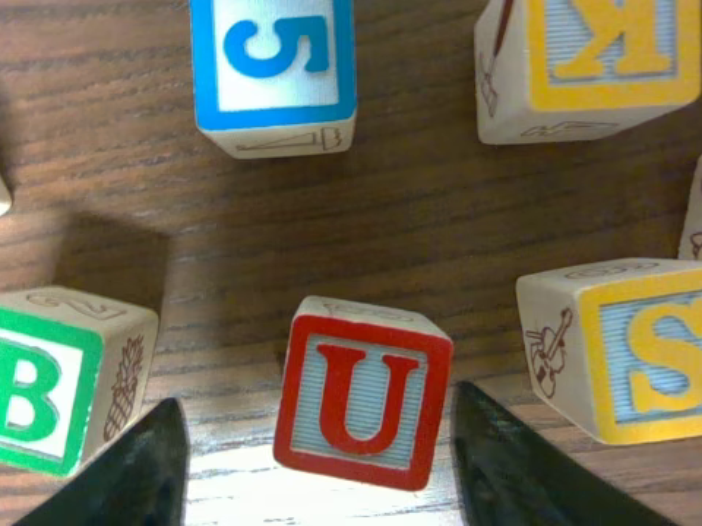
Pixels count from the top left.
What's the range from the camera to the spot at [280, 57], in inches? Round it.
about 3 inches
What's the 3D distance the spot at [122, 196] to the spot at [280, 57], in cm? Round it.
about 6 centimeters
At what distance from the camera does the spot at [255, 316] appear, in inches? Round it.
about 5 inches
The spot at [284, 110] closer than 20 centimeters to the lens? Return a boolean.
true
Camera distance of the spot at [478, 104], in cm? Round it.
about 12 centimeters
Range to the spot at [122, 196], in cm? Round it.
about 12 centimeters
